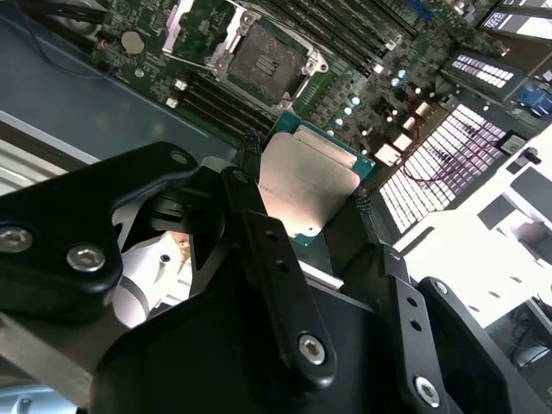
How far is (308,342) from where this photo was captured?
64mm

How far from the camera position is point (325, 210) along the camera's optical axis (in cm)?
15.1

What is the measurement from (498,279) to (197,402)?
0.590 m

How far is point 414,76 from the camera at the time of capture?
33.3 centimetres

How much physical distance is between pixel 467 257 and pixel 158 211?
1.667 ft

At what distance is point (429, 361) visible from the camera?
0.074 meters

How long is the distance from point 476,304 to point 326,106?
42.9 centimetres

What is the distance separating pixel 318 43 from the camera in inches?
12.44

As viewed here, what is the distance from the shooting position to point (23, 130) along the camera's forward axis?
204mm

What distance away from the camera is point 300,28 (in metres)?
0.307

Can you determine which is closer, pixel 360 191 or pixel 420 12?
pixel 360 191

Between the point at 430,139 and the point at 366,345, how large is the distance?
29.3cm

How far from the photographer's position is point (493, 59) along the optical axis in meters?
0.268

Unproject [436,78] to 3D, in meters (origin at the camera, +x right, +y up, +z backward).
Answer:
(0.160, 0.126, -0.334)

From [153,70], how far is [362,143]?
0.738ft

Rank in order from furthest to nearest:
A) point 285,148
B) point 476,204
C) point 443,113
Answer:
point 443,113
point 476,204
point 285,148

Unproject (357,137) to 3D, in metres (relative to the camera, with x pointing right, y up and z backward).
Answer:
(0.089, 0.073, -0.367)

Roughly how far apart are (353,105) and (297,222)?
232 mm

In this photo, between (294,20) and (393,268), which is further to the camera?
(294,20)

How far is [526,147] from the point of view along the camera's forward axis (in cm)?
21.4

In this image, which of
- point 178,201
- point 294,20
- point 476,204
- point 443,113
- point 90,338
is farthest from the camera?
point 443,113

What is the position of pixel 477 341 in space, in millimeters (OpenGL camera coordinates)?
(54, -36, -90)

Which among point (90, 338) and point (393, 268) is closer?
point (90, 338)
